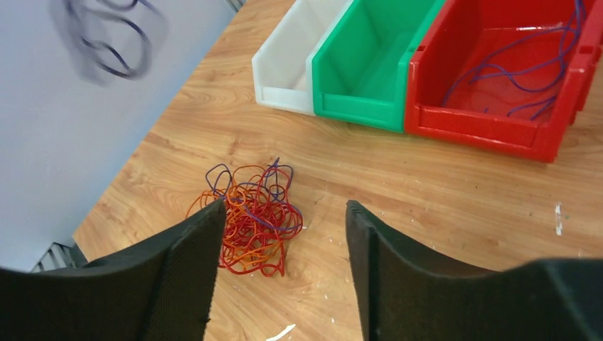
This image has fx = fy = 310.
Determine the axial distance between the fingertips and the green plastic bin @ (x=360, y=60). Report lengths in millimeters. Estimated 287 millimeters.
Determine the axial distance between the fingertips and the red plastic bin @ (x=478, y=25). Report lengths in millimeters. Estimated 257 millimeters.
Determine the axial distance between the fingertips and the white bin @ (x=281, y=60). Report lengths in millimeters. Estimated 343 millimeters.
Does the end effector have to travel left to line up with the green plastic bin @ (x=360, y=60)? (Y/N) N.
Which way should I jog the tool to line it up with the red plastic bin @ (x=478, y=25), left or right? Right, no doubt.
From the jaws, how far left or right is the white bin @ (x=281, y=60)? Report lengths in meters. 0.021 meters left or so.
